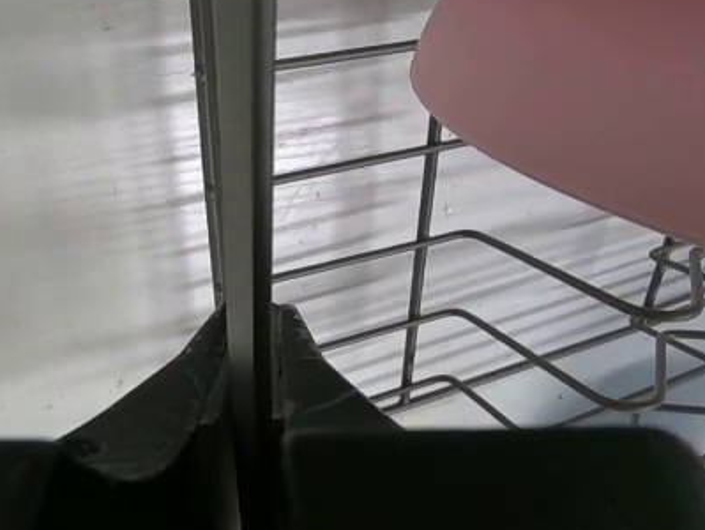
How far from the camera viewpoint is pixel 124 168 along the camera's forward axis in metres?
0.171

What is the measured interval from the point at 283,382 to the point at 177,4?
0.101 meters

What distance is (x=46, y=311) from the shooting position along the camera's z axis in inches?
7.26

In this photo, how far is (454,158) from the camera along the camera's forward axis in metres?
0.222

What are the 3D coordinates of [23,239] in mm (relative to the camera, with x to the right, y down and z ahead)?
(-84, -6, 169)

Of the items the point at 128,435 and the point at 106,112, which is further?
the point at 106,112

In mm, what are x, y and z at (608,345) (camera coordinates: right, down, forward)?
(111, 35, 314)

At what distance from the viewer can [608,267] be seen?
0.944 feet

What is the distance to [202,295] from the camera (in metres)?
0.206

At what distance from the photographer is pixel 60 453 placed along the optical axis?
3.8 centimetres

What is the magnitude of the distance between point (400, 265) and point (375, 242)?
0.64 inches

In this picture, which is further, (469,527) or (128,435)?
(128,435)

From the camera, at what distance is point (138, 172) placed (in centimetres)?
17.4

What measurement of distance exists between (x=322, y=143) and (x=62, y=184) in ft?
0.235

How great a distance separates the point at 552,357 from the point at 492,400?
0.102ft

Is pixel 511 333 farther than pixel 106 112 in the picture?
Yes

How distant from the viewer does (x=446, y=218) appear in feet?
0.775
